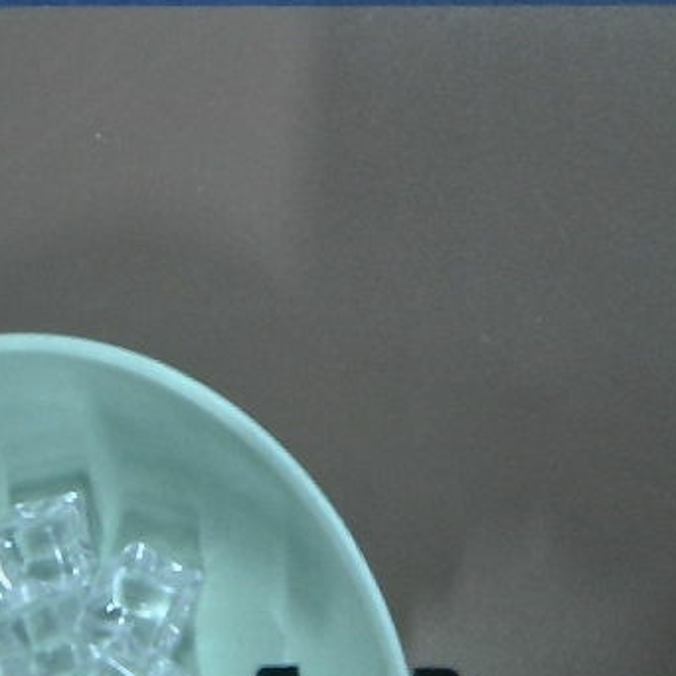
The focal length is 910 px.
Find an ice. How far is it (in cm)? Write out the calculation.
Pixel: (42, 556)
Endpoints: (29, 503), (49, 593)
Span in pixels = sqrt((49 - 29)^2 + (593 - 503)^2) = 92 px
Actual span ≈ 2.0 cm
Distance = focal length * actual span / span in pixels = 910 * 2.0 / 92 = 19.8 cm
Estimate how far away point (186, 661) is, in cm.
19.7
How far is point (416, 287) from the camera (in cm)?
20.1
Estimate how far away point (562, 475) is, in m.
0.190
